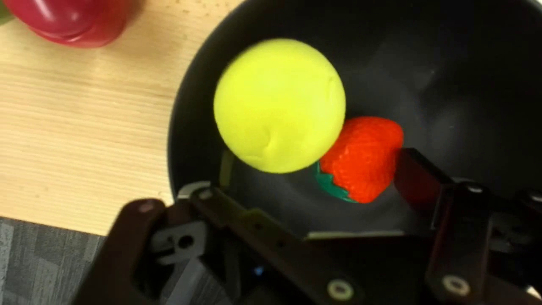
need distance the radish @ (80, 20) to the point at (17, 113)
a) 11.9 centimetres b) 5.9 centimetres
a) 11.9 centimetres
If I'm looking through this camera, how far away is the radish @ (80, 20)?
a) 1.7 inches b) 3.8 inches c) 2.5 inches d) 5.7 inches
d) 5.7 inches
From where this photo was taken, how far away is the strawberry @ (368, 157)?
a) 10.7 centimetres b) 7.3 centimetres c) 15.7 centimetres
c) 15.7 centimetres
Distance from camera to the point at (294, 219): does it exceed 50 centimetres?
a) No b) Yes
a) No
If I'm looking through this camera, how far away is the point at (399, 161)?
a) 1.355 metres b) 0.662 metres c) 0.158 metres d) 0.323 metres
c) 0.158 metres
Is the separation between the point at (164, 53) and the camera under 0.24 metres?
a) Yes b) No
a) Yes
